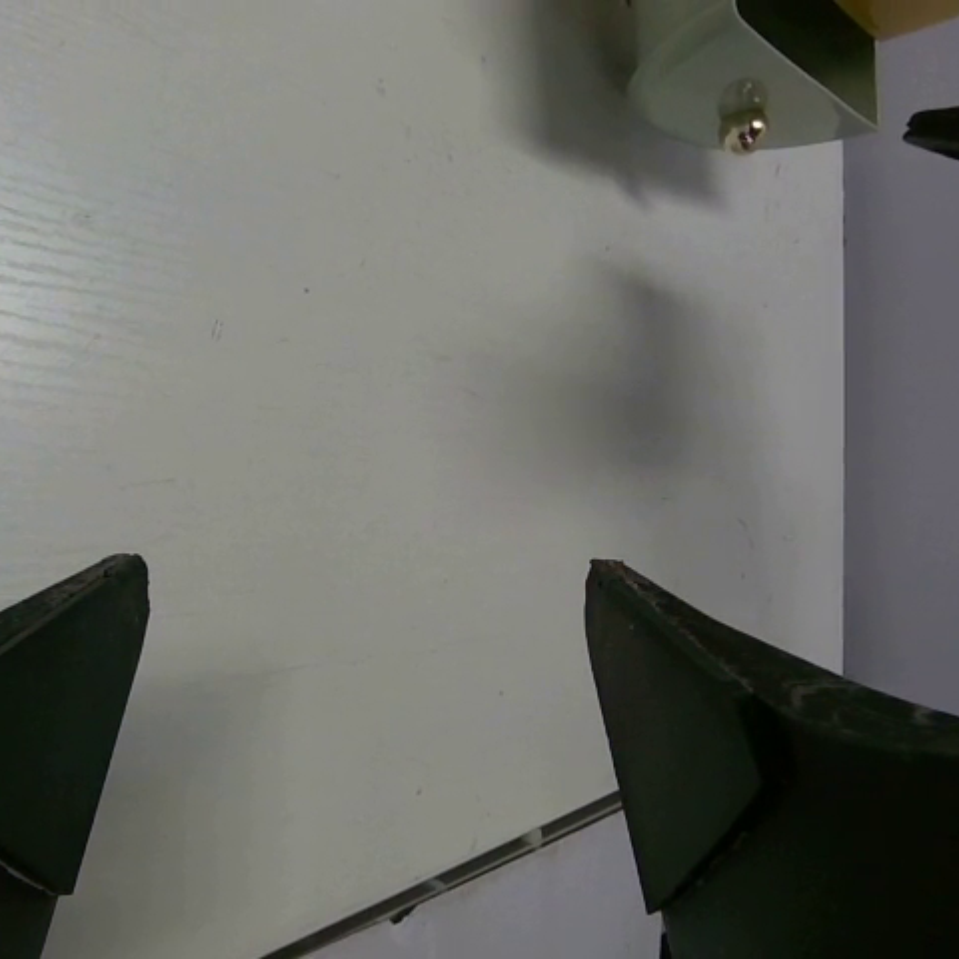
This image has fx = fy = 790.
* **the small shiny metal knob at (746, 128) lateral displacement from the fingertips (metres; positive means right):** 0.18
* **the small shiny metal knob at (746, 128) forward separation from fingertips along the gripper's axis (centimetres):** 29
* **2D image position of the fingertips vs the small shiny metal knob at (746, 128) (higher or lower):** lower
